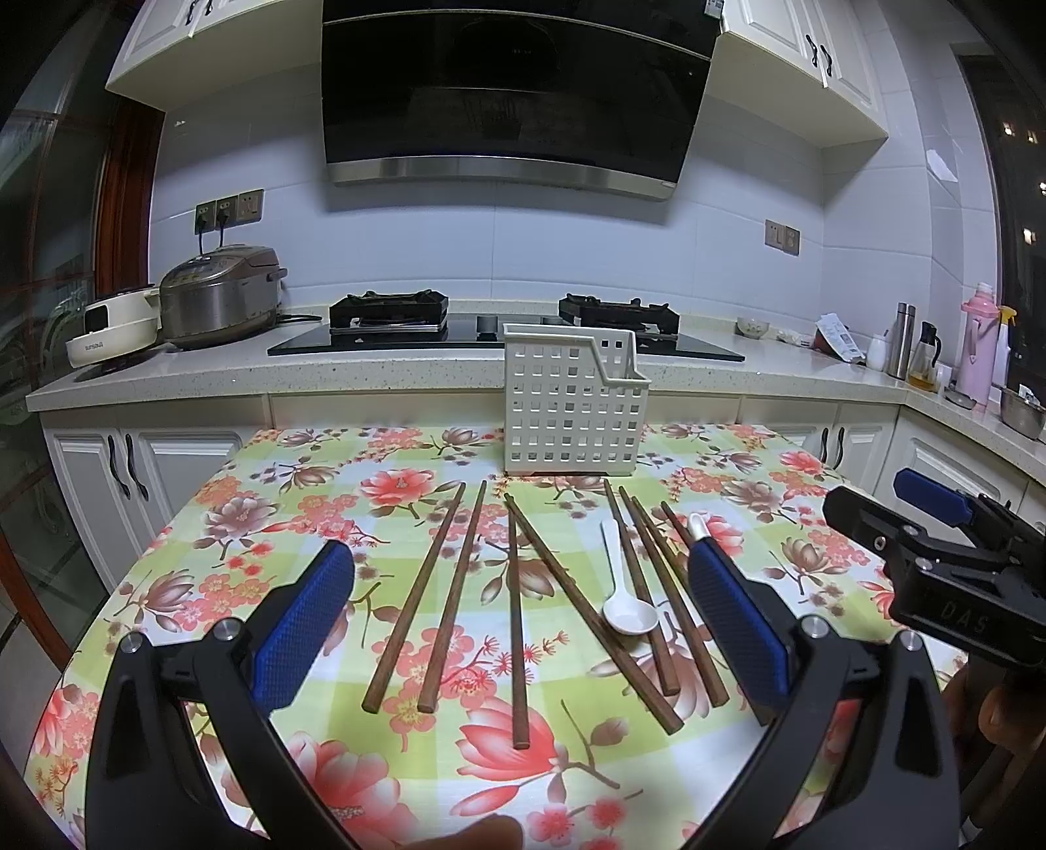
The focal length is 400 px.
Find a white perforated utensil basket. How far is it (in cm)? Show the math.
Position in the image: (575, 391)
Edge pixels: (505, 399), (647, 400)
Apparent size = √((647 − 505)² + (400 − 399)²) = 142 px
Real size ≈ 14.3 cm
Distance from the camera = focal length × real size / apparent size = 400 × 14.3 / 142 = 40.3 cm
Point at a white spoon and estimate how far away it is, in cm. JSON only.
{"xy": [629, 615], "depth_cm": 23.1}
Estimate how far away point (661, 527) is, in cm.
33.6
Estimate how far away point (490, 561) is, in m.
0.29
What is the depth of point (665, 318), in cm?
74.4
